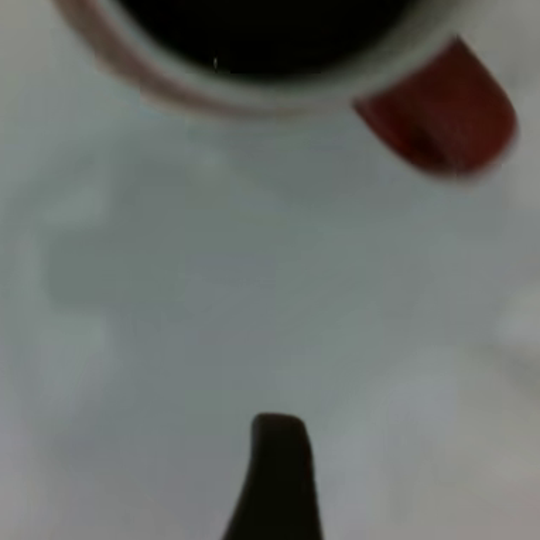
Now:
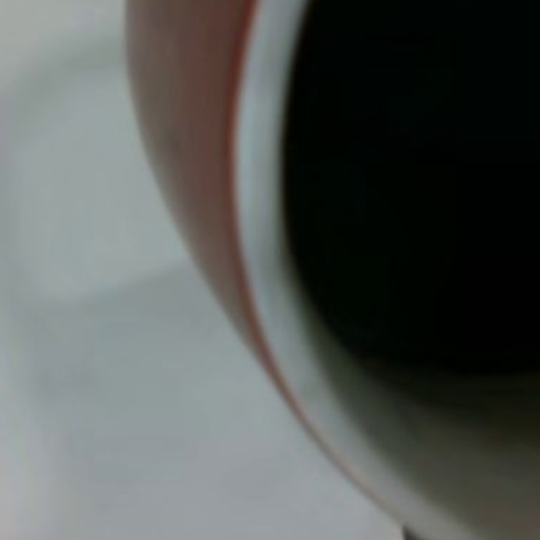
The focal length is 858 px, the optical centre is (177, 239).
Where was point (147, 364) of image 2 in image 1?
[5, 74]
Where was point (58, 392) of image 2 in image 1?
out of view
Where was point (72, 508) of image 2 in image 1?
[8, 209]
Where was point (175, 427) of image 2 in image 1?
[49, 116]
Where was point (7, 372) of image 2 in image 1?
out of view
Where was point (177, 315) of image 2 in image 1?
[7, 28]
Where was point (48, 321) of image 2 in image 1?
out of view
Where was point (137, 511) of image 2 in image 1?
[54, 193]
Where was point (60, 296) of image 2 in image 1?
out of view
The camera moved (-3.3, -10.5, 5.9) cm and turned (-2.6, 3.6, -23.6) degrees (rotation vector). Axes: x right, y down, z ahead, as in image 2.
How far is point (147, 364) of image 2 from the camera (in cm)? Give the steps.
Same point in image 1: (5, 74)
Lens distortion: small
With the camera's turn undone = (5, 74) rotated by (2.6, -3.6, 23.6) degrees = (38, -36)
Disparity in y = -36 - 364 = -400 px
Pixels from centre = -36 - 239 = -275 px
Depth = (focal length * move down - pixels from centre * move ahead) / disparity = (858 * (-10.5) - (-275) * 5.9) / (-400) = (-9009 - (-1622.5)) / (-400) = -7386.5 / (-400) = 18.5 cm
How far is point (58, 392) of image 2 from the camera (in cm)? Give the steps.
Same point in image 1: out of view, so can't triangulate
Depth by eye: about 18.6 cm
